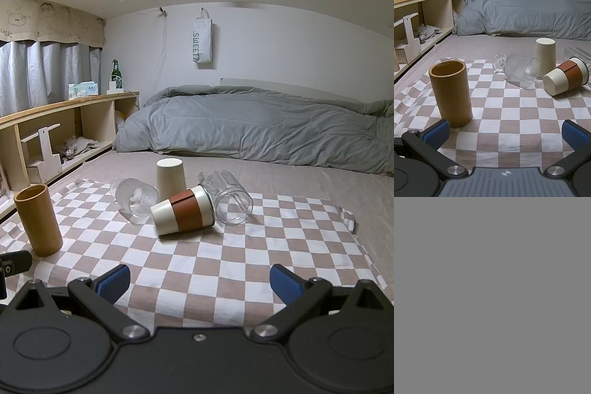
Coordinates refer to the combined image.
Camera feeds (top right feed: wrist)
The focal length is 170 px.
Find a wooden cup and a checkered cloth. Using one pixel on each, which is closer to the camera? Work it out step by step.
Wooden cup: pixel (451, 93), depth: about 28.0 cm
Checkered cloth: pixel (520, 115), depth: about 34.8 cm
Depths: 28.0 < 34.8
Closer: wooden cup
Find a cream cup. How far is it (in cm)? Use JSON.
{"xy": [545, 53], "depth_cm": 44.3}
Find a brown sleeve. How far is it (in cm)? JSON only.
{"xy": [574, 75], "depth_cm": 38.0}
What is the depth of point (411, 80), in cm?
54.4
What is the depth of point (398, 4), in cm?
51.7
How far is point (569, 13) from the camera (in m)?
1.031
